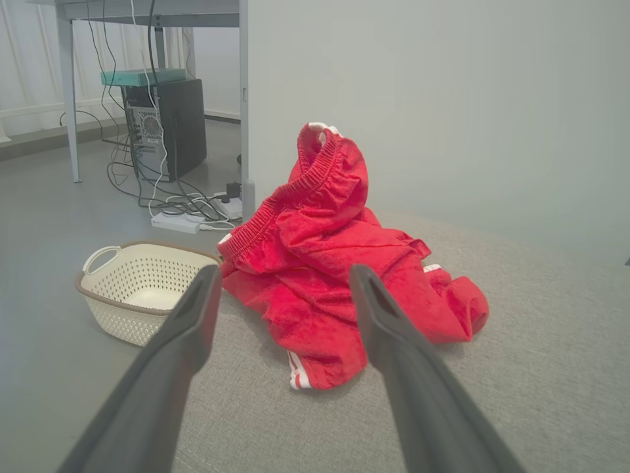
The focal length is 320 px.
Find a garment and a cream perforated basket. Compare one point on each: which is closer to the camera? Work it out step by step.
Garment: pixel (312, 232), depth ~ 27.3 cm
Cream perforated basket: pixel (134, 286), depth ~ 86.5 cm
Comparison: 27.3 < 86.5
Closer: garment
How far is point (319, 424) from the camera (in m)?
0.216
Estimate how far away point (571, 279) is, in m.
0.384
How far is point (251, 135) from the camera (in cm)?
95.9
